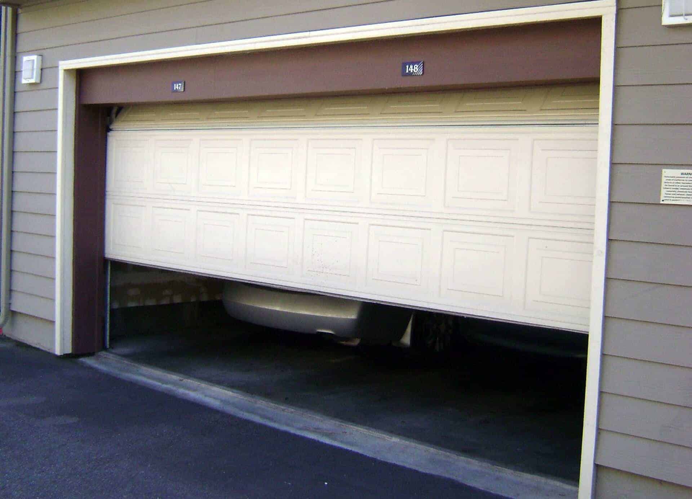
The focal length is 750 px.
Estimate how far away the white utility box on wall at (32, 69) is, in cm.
748.8
